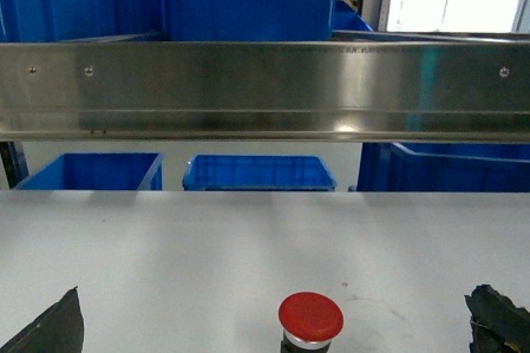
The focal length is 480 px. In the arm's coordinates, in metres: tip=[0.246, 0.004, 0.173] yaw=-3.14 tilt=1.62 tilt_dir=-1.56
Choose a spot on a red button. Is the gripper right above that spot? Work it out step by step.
Red button: pixel (311, 350)
Where the gripper would land: below the image
Gap right in the image ≈ 0.040 m
Gap up in the image ≈ 0.134 m
Image right, in the arm's axes = (cos(yaw), sin(yaw)) = (cos(-3.14), sin(-3.14)) = (-1.000, -0.002)
Image up, in the arm's axes = (-sin(yaw), cos(yaw)) = (0.002, -1.000)
Move = gap right × image right + gap up × image up = 0.040 × (-1.000, -0.002) + 0.134 × (0.002, -1.000) = (-0.040, -0.134) m
New position = tip + move = (0.246, 0.004) + (-0.040, -0.134) = (0.206, -0.130) m
Length of the move = √((-0.040)² + (-0.134)²) = 0.140 m
Lined up (within 0.02 m)? 0.140 ≥ 0.02, so no
